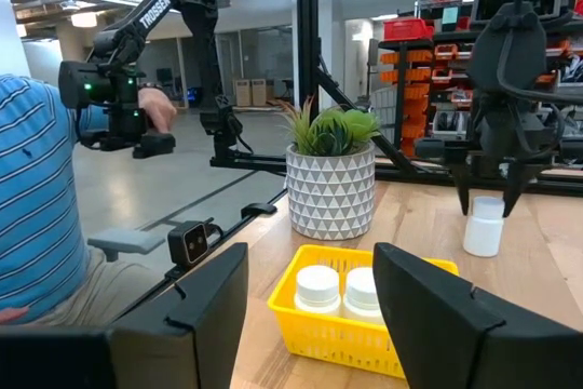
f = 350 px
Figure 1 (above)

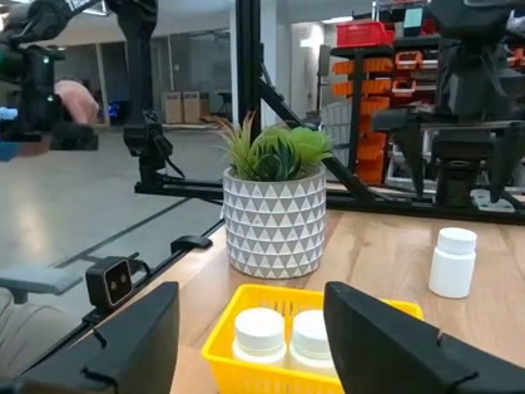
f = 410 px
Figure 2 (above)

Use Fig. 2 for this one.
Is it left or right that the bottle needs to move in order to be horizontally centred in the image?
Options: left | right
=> left
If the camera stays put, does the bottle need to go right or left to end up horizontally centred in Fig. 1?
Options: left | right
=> left
